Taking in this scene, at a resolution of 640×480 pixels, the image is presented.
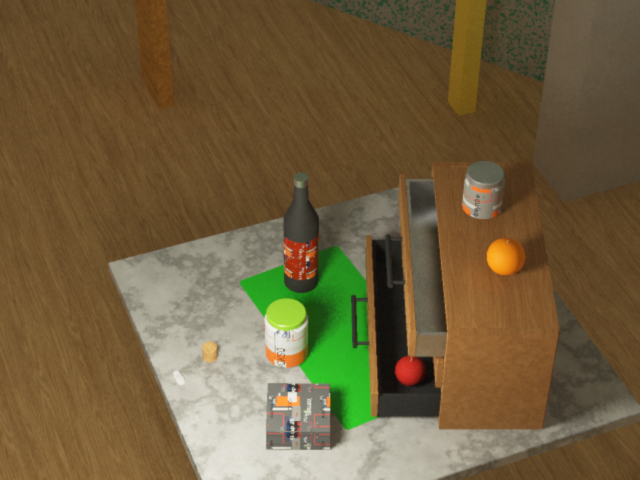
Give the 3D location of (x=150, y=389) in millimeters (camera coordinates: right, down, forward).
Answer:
(-492, 434, 4243)

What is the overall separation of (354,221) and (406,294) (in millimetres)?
537

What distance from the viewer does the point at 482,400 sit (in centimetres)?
286.5

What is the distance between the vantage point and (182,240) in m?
4.71

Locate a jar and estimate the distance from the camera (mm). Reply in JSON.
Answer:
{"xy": [286, 333], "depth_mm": 2967}

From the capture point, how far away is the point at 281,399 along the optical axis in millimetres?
2904

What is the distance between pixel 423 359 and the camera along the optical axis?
3.04 meters

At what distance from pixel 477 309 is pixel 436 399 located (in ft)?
0.74

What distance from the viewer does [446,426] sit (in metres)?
2.92

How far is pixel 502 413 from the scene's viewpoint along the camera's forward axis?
113.84 inches

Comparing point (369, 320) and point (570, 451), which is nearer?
point (369, 320)

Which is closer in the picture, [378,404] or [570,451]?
[378,404]

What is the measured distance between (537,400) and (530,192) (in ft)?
1.47

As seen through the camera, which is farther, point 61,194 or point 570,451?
point 61,194

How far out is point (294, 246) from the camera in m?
3.11

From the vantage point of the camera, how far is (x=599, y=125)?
4.68 metres

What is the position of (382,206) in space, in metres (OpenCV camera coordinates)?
(0.146, -0.078, 3.418)

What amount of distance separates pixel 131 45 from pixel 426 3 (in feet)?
3.67
